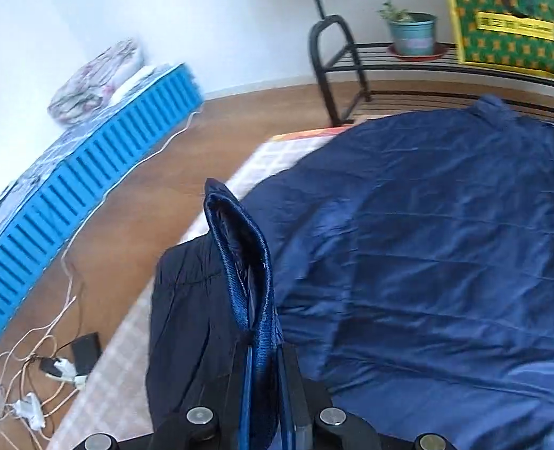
Tell me if the surface at (206, 33) is beyond 70 centimeters from the camera.
Yes.

Distance from camera: which is greater, the surface at (488, 332) or the jacket @ (243, 259)?
The surface at (488, 332).

How distant is the jacket @ (243, 259) from the surface at (128, 251)?
Approx. 103.7 centimeters.

Estimate how far from the lens the surface at (65, 338) is.
Approx. 83.1 centimeters.

